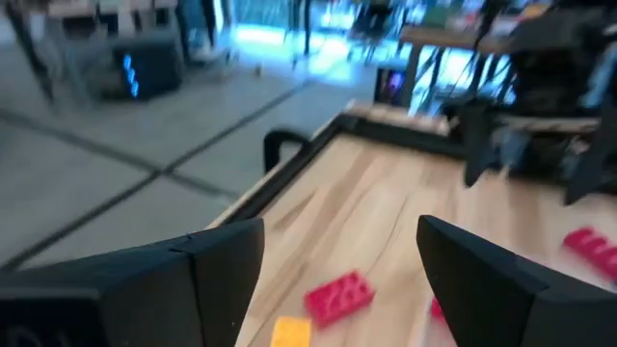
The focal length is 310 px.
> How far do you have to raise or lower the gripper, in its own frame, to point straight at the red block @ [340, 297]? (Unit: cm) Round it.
16 down
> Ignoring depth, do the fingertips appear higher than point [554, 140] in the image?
no
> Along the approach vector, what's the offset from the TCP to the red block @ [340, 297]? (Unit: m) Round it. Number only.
0.15
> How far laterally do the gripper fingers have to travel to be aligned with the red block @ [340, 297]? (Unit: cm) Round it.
2 to the right
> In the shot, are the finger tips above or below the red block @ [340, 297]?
above
